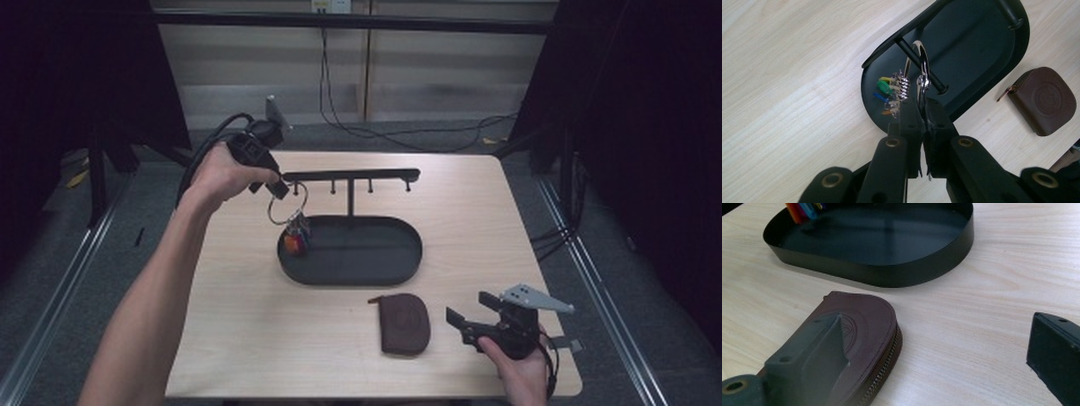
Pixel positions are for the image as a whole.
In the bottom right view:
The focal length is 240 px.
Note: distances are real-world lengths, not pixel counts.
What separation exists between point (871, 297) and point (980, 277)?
0.336 ft

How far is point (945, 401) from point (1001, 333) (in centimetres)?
6.7

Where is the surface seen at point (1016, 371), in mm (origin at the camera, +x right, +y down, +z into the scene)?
(78, 45, 155)

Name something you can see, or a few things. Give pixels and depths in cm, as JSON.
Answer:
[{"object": "soft pouch", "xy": [868, 323], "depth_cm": 18.3}]

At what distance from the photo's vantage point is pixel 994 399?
0.147m

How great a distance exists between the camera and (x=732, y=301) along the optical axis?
0.980ft

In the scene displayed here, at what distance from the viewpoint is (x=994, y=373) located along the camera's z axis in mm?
158

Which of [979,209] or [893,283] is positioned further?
[979,209]

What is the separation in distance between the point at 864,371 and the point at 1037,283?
0.159m

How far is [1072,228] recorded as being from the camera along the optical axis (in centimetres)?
23.2

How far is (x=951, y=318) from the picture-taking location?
0.198 metres

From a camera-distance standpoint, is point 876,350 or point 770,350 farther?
point 770,350

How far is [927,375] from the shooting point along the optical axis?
170 millimetres

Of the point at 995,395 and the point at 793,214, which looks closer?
the point at 995,395

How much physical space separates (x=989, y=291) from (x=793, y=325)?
18.9 cm

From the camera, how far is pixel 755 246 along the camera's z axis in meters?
0.387

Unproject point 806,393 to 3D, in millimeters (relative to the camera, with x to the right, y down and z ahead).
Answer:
(-27, 26, 70)

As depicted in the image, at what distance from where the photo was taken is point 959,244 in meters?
0.226
